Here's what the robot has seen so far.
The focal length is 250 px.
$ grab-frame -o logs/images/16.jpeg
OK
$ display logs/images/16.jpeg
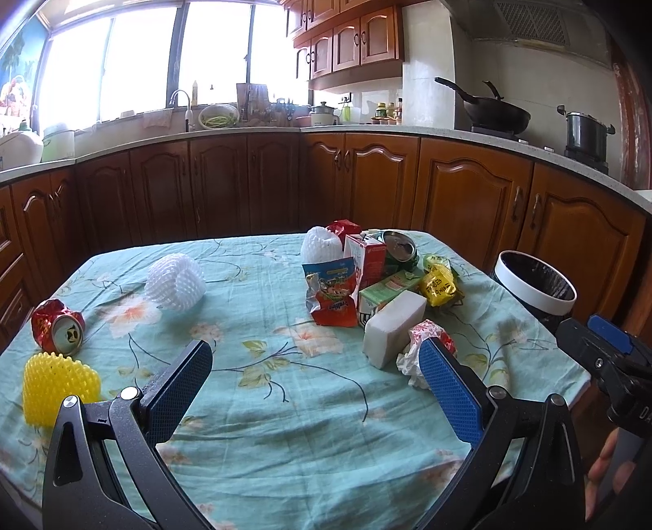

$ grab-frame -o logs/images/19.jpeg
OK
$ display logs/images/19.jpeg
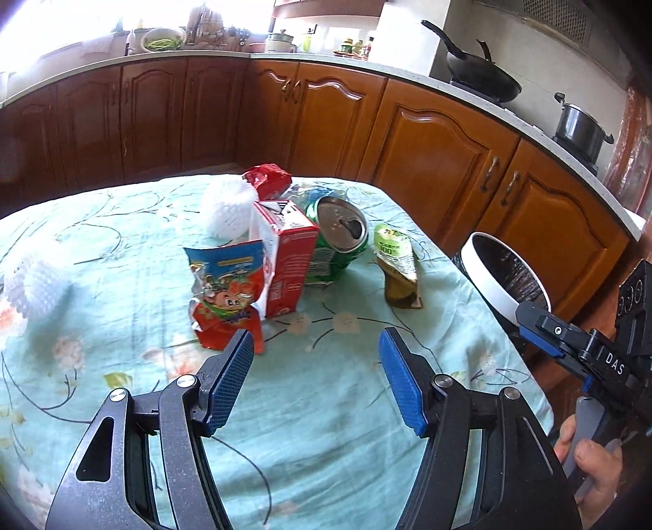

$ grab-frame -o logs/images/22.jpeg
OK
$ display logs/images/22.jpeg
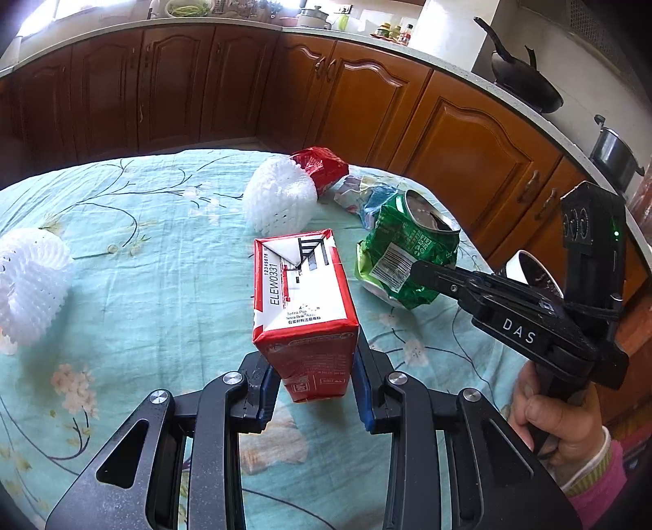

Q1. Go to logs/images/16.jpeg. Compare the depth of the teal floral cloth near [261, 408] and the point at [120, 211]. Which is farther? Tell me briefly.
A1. the point at [120, 211]

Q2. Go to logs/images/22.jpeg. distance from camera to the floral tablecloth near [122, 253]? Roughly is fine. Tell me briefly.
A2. Estimated at 161mm.

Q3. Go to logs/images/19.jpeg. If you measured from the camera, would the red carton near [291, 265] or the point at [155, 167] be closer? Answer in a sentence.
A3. The red carton near [291, 265] is closer to the camera.

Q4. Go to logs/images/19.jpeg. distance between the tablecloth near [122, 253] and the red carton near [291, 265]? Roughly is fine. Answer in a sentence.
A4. My estimate is 190mm.

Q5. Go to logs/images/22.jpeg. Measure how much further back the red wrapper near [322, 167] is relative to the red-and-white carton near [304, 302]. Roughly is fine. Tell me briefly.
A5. Roughly 181mm.

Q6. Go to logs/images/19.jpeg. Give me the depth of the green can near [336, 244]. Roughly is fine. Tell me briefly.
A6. Close to 192mm.

